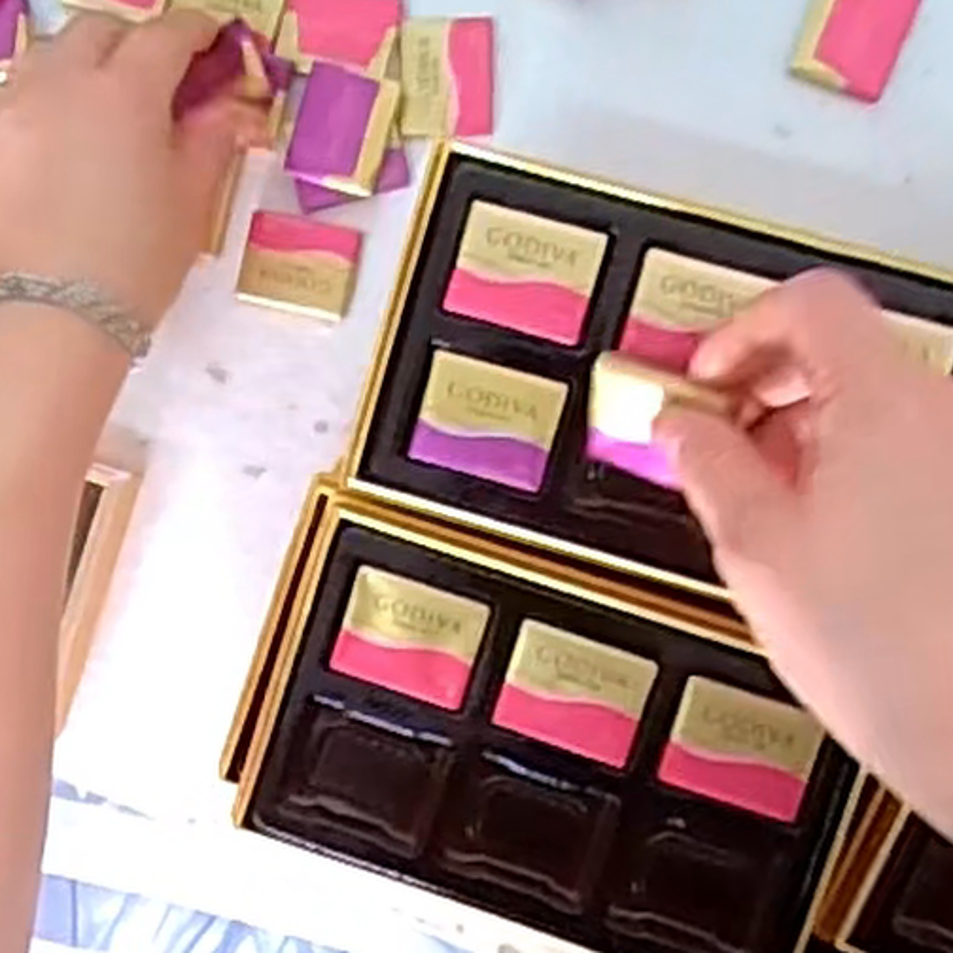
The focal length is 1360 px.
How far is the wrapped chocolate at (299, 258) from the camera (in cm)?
47.6
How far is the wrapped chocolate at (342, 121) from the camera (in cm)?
46.6
